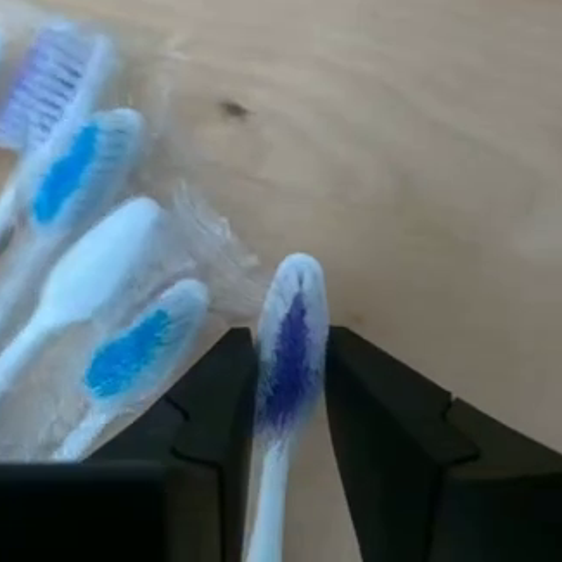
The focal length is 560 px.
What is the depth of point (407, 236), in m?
0.11
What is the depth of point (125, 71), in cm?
12.8
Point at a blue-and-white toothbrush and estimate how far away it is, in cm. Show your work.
Location: (139, 355)
Edges: (103, 345), (148, 393)
Span in the image = sqrt((148 - 103)^2 + (393 - 345)^2) = 66 px
Physical span ≈ 1.4 cm
Depth = focal length * physical span / span in the image = 560 * 1.4 / 66 = 11.9 cm
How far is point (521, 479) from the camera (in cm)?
4.5
